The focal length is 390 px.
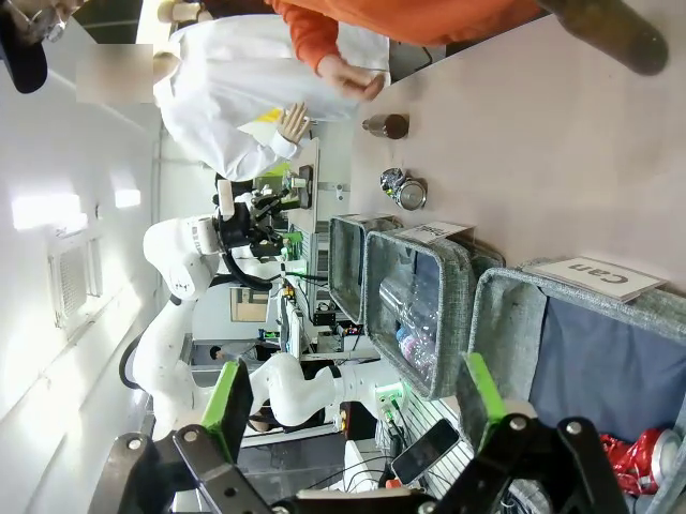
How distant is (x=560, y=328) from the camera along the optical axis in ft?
1.25

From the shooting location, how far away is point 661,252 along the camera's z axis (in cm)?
26.3

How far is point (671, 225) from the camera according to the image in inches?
9.92

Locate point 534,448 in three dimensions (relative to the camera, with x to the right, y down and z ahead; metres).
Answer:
(0.052, 0.050, 0.088)

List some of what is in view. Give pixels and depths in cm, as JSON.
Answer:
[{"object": "red can", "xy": [643, 462], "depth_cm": 21.8}]

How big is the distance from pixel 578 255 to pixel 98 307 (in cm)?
360.2

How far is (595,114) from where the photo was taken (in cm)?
32.7

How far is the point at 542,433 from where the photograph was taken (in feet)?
0.30

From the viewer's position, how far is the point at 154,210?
16.363ft

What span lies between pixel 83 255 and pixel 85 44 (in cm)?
177.1

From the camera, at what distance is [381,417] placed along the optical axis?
43.20 inches

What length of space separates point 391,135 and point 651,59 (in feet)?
1.88

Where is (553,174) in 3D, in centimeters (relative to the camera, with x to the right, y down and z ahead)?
(24.5, -10.5, 39.9)

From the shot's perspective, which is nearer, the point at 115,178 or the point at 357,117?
the point at 357,117

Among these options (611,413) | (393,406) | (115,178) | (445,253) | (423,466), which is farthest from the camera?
(115,178)

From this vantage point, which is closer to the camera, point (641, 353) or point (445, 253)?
point (641, 353)

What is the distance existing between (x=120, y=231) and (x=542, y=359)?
4.14 m

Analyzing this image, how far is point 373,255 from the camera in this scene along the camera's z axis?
74.8cm
